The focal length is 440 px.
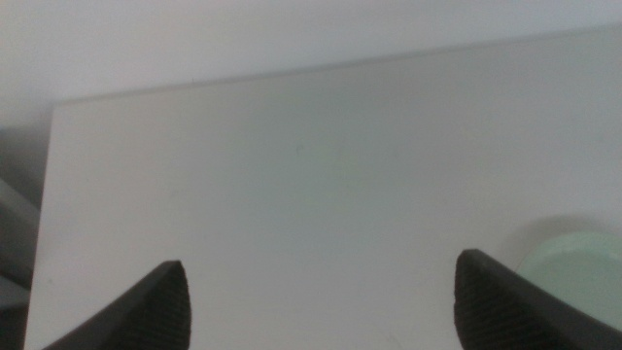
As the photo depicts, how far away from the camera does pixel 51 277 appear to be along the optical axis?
17.32 inches

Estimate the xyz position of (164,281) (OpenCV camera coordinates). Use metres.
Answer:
(-0.034, 0.025, 0.103)

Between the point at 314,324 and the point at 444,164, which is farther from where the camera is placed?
the point at 444,164

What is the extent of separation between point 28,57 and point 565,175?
0.622 metres

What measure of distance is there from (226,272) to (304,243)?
8.4 cm

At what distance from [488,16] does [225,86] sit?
0.344m

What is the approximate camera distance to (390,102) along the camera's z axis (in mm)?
563

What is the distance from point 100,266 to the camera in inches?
17.58

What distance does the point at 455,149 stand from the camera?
52.8cm

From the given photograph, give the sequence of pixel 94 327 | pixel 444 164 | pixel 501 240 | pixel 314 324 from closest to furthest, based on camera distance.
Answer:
pixel 94 327 → pixel 314 324 → pixel 501 240 → pixel 444 164

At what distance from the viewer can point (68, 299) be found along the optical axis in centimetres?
42.9

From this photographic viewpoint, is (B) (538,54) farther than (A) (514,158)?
Yes

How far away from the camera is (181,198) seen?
0.488m

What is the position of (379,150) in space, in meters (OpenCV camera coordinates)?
(0.082, -0.030, 0.525)

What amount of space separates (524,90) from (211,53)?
402mm

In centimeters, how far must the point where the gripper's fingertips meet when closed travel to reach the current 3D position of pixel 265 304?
32.5

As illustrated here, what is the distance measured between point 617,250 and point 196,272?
17.66 inches

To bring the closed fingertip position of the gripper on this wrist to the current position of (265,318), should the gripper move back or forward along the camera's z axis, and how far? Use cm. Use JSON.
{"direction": "forward", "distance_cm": 30.1}

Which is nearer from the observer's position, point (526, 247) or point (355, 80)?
point (526, 247)

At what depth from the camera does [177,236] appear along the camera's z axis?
18.28 inches

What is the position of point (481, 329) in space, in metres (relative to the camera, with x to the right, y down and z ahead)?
(0.040, 0.036, 0.104)

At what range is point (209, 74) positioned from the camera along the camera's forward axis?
553 mm

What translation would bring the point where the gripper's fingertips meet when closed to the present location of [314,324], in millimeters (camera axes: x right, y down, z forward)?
(0, 110, 298)

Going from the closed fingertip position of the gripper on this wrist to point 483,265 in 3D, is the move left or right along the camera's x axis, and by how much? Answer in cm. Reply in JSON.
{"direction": "right", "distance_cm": 3.7}

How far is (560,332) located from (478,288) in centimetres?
2.8

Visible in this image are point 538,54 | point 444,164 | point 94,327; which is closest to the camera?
point 94,327

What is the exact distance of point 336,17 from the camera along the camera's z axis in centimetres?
51.4
